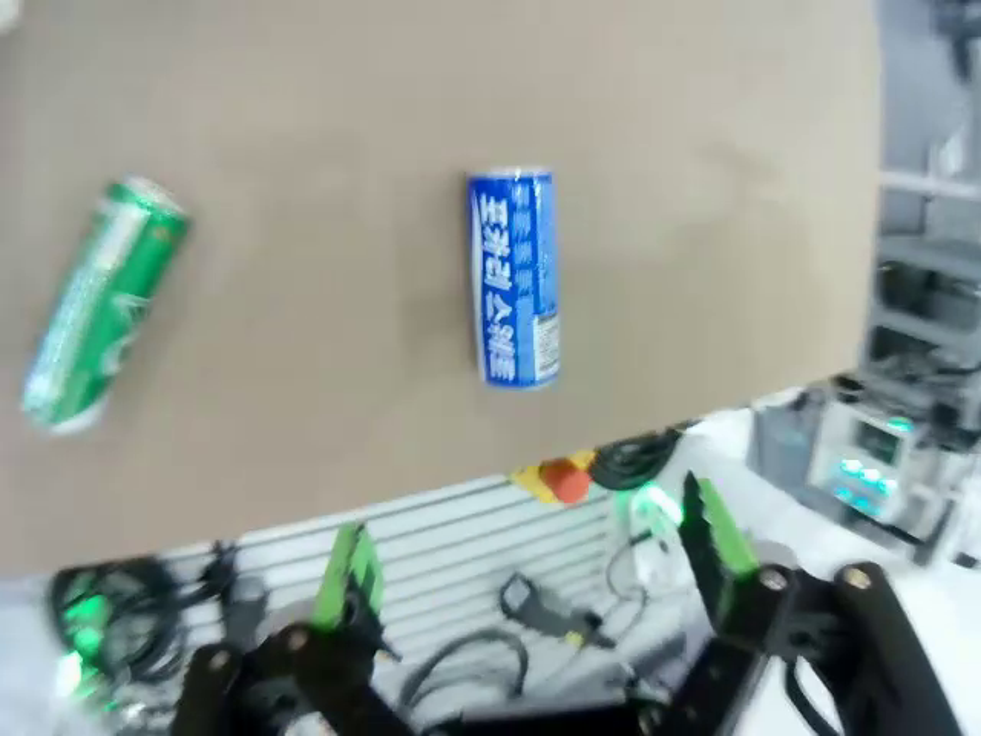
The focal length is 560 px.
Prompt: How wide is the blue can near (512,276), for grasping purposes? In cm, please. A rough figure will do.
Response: Maybe 5 centimeters.

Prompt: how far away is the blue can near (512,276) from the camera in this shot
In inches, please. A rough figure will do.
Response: The camera is 12 inches from the blue can near (512,276).

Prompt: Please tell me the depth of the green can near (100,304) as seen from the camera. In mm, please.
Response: Depth: 222 millimeters.

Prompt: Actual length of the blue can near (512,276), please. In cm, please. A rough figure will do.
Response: Roughly 13 centimeters at its longest.

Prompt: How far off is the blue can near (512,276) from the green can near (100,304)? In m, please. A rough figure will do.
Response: Roughly 0.23 meters in a straight line.

